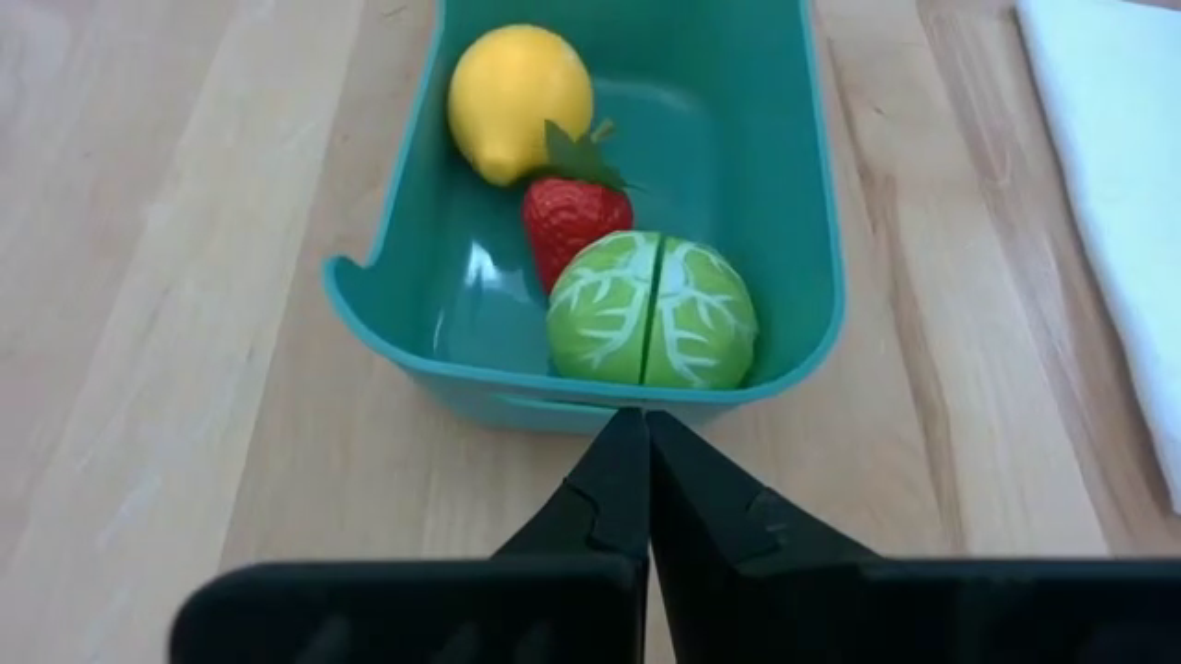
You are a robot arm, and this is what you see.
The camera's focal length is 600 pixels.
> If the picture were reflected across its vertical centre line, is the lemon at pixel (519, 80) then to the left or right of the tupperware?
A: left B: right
B: right
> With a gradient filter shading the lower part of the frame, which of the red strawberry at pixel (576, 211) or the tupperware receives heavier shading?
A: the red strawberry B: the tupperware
A: the red strawberry
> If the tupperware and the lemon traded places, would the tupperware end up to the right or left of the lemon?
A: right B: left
B: left
